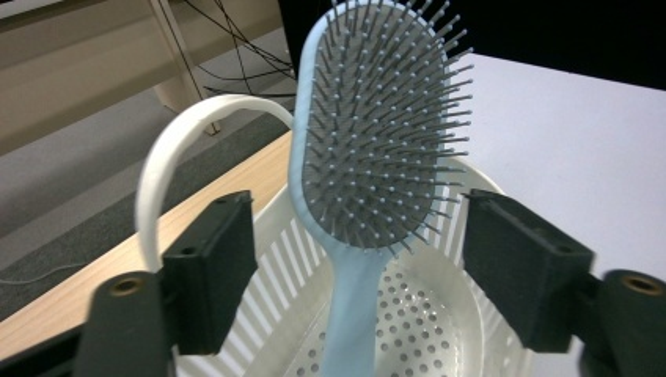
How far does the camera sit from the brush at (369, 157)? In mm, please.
About 93mm.

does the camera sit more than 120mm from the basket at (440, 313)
Yes

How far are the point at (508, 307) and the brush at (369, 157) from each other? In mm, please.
I get 49mm.

